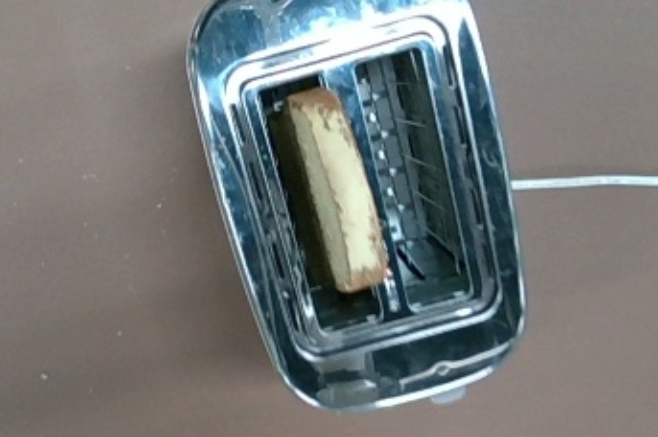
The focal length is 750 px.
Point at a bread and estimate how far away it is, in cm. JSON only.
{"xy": [313, 137], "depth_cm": 36.0}
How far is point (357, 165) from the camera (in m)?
0.361
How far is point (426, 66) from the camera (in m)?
0.385
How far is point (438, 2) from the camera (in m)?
0.374
